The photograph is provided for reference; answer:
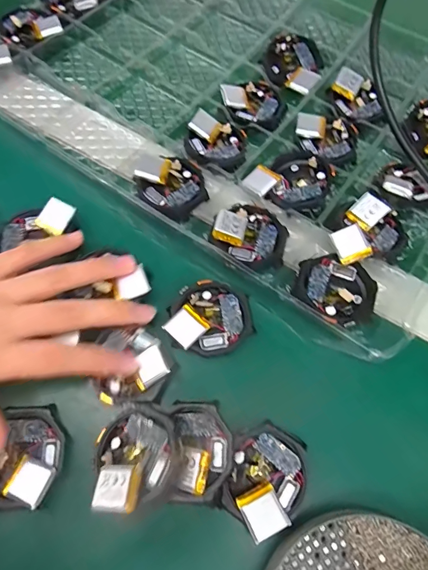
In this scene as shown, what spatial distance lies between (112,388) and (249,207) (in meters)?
0.154

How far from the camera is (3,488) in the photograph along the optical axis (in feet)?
0.693

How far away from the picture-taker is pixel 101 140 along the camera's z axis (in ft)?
1.036

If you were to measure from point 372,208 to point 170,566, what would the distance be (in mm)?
278

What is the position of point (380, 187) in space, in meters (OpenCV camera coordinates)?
(0.123, -0.072, 0.291)

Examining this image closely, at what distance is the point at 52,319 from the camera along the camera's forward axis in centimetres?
22.6

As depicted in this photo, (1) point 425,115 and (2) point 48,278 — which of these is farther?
(1) point 425,115

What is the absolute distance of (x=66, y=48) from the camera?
35.8 centimetres

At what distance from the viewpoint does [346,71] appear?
340mm

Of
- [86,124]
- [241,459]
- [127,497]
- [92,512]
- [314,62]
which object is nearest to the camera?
[127,497]

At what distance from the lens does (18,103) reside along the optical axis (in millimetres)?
327

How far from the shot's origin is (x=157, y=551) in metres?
0.262

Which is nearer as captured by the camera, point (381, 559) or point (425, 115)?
point (381, 559)

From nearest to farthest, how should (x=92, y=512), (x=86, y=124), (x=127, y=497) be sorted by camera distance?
(x=127, y=497)
(x=92, y=512)
(x=86, y=124)

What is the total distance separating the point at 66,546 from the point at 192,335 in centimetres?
16.3

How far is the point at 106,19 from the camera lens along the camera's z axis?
37.5 centimetres

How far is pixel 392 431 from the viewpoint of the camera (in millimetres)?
245

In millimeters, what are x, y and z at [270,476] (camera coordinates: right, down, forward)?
(32, 110, 224)

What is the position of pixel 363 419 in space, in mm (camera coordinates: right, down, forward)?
(96, 87, 252)

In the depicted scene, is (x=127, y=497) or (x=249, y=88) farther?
(x=249, y=88)

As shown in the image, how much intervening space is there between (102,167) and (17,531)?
259mm

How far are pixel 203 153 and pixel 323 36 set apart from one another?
0.201 m

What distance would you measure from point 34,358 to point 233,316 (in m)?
0.121
